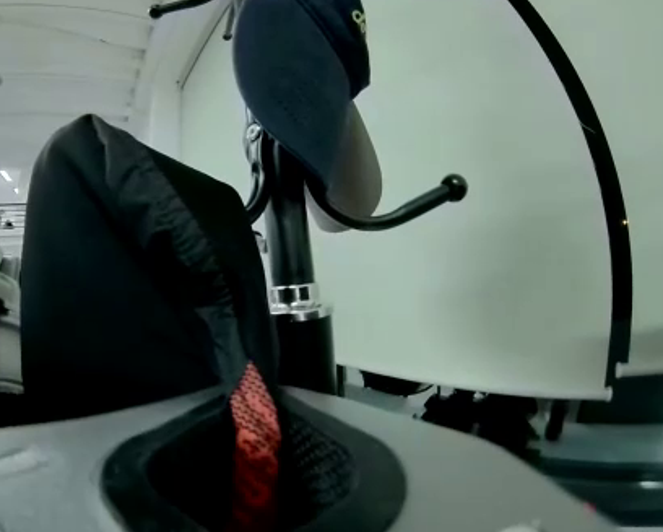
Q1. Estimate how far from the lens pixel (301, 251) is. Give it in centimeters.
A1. ~16.7 cm

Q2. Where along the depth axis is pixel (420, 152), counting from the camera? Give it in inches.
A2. ~18.7 in

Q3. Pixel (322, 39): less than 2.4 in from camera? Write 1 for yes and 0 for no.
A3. 0

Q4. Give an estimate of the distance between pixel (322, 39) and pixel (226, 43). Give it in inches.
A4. ~57.2 in

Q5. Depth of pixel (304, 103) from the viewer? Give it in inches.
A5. ~4.8 in

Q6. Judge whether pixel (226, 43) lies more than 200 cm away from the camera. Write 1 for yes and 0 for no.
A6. 0

